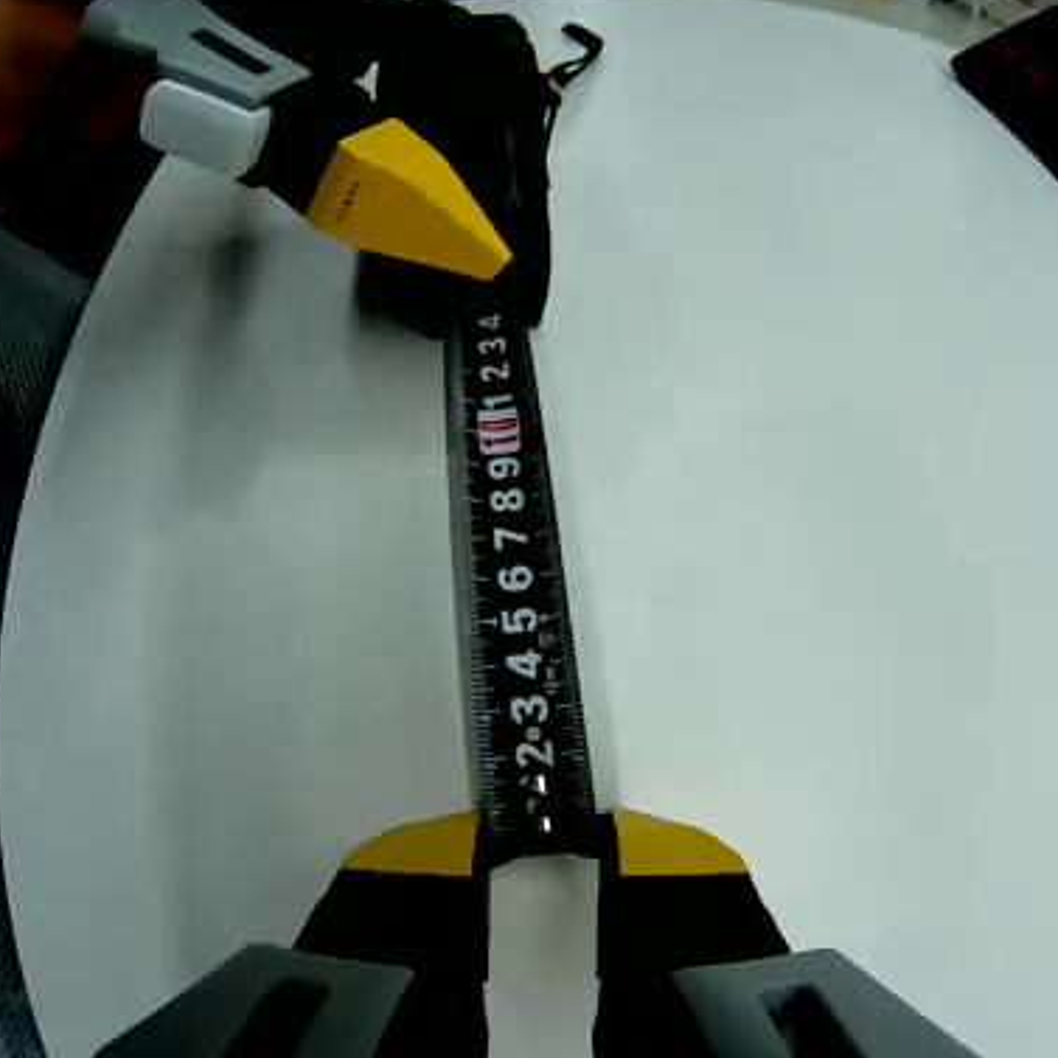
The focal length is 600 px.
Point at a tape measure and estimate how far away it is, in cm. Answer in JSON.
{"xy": [523, 694], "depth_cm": 11.5}
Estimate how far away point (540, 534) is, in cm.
12.8
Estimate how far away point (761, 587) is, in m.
0.145
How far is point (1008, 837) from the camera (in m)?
0.113
